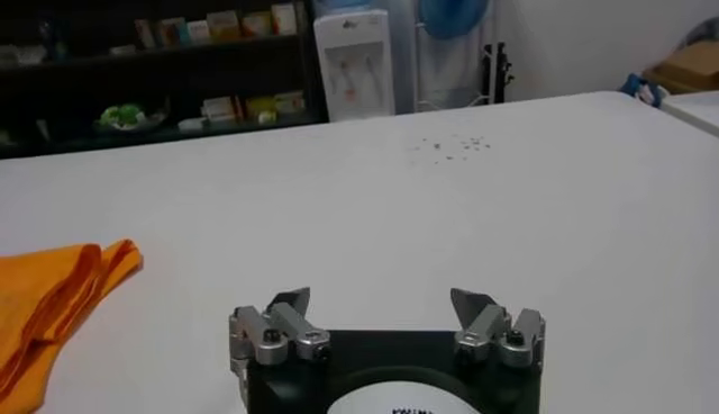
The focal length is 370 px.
between the point at <274, 35> and the point at <657, 277> which is further from camera
point at <274, 35>
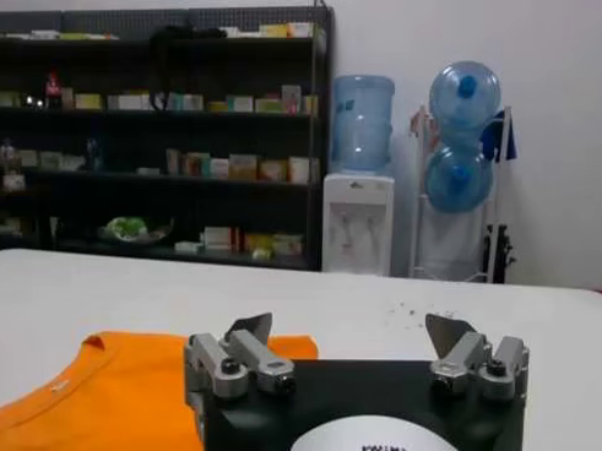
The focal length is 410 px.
between the point at <289, 81> and the point at <432, 110> which is further from camera
point at <289, 81>
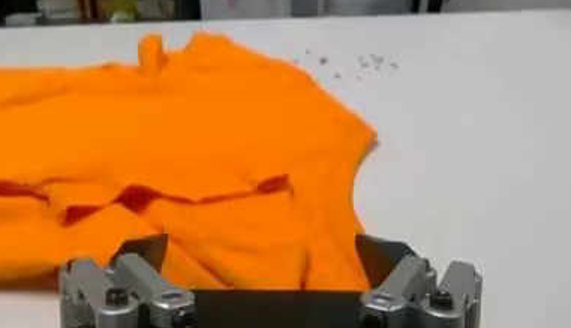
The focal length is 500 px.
between the point at <200, 26> and the point at <15, 240> which is further from camera
point at <200, 26>
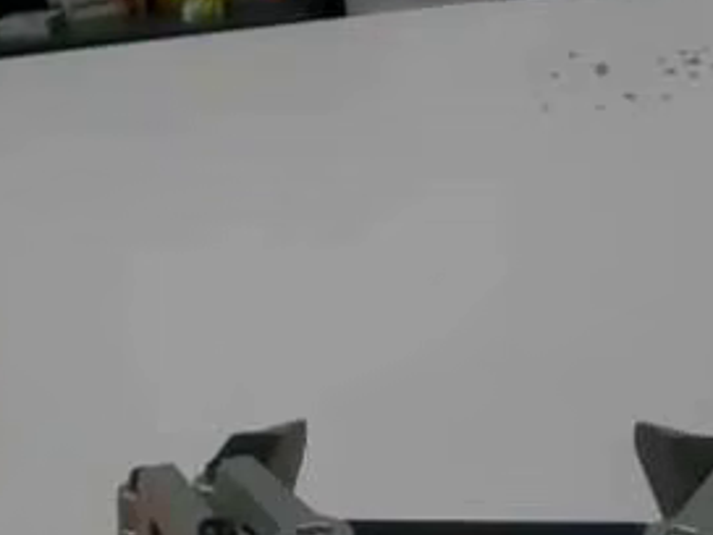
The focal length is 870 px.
between the point at <69, 237> and the point at <124, 313> which is further from camera
point at <69, 237>
